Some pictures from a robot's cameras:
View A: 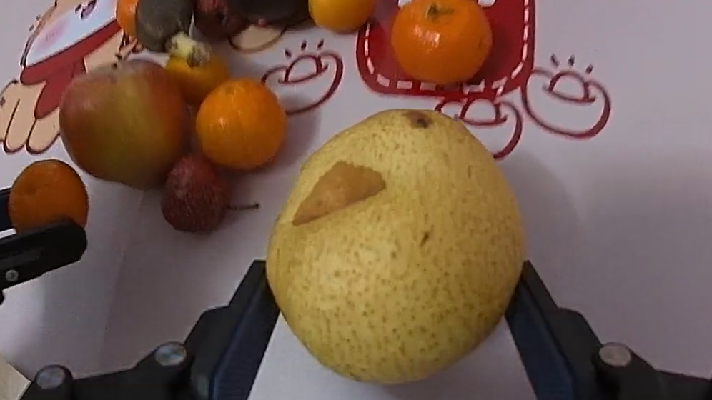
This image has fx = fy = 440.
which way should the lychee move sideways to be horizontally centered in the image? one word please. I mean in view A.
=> right
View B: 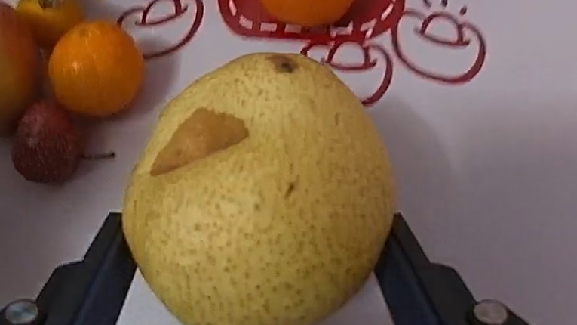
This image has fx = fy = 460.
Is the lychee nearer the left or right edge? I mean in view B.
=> left
